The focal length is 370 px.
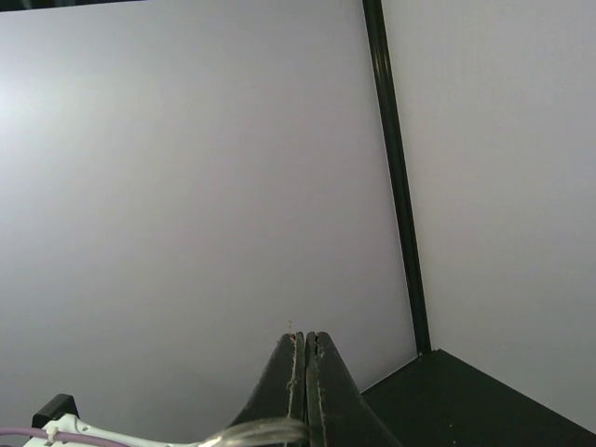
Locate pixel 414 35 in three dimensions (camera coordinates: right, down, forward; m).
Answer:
(0.249, -0.390, 0.747)

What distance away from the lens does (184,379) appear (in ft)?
2.454

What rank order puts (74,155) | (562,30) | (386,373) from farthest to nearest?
1. (386,373)
2. (74,155)
3. (562,30)

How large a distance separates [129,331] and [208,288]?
164mm

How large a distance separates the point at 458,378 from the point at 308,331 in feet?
1.276

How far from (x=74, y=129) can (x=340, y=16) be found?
587 mm

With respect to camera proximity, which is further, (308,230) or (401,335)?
(401,335)

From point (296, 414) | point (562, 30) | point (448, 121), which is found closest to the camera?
point (296, 414)

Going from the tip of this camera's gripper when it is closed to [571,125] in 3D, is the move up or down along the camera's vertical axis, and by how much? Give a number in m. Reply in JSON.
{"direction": "up", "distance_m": 0.185}

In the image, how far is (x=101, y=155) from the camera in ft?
2.066

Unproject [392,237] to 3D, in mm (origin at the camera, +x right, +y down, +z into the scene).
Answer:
(254, 34, 945)

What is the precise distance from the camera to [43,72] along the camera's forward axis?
1.899 ft

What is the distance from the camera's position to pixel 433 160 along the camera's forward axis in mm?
809

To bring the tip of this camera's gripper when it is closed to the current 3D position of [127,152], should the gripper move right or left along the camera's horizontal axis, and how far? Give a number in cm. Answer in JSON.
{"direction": "left", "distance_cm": 30.0}

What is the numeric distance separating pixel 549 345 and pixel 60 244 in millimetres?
924

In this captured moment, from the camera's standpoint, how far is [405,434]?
774mm

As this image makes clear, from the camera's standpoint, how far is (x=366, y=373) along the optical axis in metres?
0.975

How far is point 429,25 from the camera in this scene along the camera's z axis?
27.90 inches

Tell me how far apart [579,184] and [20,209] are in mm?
898

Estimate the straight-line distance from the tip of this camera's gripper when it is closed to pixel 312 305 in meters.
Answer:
0.784

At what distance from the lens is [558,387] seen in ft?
2.345

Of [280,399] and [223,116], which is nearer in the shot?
[280,399]

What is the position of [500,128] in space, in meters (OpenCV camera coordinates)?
(0.371, -0.172, 0.650)

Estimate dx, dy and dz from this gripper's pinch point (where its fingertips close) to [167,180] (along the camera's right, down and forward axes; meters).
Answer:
(-0.241, -0.116, 0.585)

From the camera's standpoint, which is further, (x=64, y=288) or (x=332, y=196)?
(x=332, y=196)

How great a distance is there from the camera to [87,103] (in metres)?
0.609

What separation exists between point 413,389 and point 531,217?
49.9 centimetres
